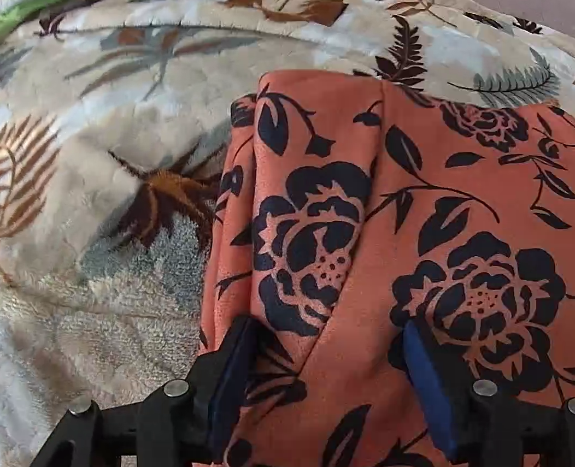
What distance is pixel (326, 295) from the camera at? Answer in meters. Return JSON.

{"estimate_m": 0.104}

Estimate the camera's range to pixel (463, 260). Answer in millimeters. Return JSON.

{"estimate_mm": 111}

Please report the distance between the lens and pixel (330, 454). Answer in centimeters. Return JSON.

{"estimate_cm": 8.1}

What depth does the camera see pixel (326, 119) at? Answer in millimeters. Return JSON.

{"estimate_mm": 135}

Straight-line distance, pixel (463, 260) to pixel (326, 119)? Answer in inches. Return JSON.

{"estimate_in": 3.1}

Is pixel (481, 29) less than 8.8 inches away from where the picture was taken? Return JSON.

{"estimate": false}

